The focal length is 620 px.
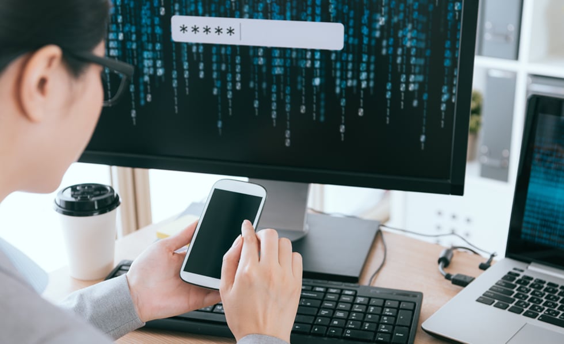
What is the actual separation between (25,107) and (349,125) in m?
0.48

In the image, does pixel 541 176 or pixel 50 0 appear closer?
pixel 50 0

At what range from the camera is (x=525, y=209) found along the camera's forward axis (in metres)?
0.85

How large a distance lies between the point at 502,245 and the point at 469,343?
142cm

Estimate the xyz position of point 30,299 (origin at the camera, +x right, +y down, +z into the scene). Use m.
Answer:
(-0.18, 0.09, 0.45)

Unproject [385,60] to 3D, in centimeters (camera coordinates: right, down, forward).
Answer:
(14, -15, 83)

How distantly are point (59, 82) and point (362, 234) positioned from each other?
0.63 m

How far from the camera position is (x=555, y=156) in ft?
2.67

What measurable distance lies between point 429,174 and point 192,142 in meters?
0.35

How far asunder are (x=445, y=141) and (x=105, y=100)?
508 mm

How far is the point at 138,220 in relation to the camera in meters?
1.43

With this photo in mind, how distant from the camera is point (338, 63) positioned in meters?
0.84

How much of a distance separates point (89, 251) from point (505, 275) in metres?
0.58

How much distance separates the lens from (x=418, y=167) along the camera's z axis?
2.82 ft

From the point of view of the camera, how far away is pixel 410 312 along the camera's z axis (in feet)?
2.54

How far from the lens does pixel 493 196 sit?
204 centimetres

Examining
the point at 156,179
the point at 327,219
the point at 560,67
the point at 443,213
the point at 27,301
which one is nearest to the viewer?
the point at 27,301

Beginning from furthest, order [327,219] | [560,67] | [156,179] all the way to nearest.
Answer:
[560,67] → [156,179] → [327,219]

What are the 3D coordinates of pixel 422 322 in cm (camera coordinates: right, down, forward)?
(18, 19, 79)

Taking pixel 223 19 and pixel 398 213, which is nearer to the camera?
pixel 223 19

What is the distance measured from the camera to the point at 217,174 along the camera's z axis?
3.08 ft

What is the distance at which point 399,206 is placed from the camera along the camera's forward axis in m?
2.24

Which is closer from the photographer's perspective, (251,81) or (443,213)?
(251,81)
